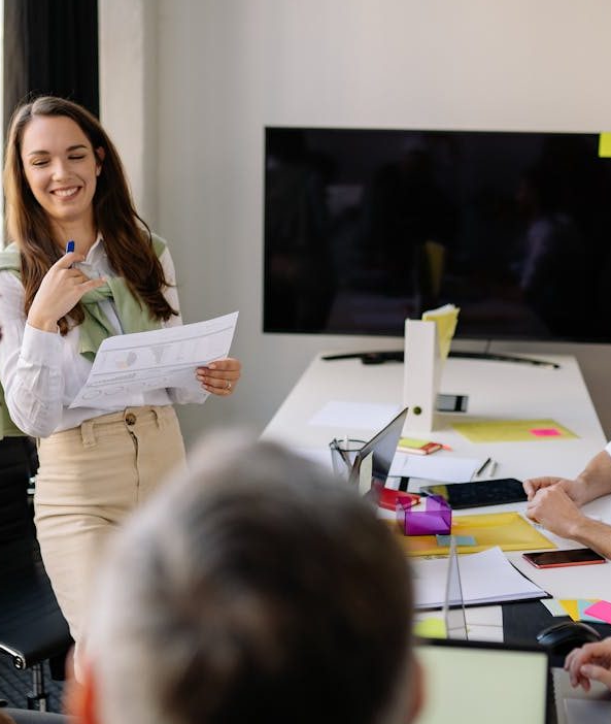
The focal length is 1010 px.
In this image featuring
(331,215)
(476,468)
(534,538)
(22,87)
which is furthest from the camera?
(331,215)

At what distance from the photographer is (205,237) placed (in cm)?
410

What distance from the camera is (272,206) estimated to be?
369 centimetres

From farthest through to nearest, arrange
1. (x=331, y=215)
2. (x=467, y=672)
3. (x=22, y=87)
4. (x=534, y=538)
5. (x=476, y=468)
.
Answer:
(x=331, y=215) → (x=22, y=87) → (x=476, y=468) → (x=534, y=538) → (x=467, y=672)

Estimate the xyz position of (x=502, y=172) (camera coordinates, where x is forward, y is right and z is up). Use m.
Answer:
(3.60, 0.71, 0.68)

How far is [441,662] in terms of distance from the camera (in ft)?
3.80

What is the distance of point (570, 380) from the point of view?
3.43 m

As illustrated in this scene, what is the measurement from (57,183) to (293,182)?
156 centimetres

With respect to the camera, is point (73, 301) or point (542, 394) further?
point (542, 394)

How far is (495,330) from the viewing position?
372 centimetres

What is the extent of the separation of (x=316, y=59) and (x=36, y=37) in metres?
1.21

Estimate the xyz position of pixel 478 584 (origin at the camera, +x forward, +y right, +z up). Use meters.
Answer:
(1.73, 0.30, -0.38)

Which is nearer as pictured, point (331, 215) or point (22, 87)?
point (22, 87)

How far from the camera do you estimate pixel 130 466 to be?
2.21 meters

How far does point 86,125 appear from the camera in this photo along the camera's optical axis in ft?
7.56

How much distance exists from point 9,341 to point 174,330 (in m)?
0.37

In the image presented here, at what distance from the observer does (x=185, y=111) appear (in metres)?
4.03

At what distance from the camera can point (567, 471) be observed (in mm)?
2398

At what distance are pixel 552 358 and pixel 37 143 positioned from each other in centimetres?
225

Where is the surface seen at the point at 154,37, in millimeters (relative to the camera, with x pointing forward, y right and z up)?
(3946, -594, 1272)

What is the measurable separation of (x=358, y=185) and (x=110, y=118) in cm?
102

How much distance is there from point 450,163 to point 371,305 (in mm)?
593

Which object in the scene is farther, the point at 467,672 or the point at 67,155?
the point at 67,155
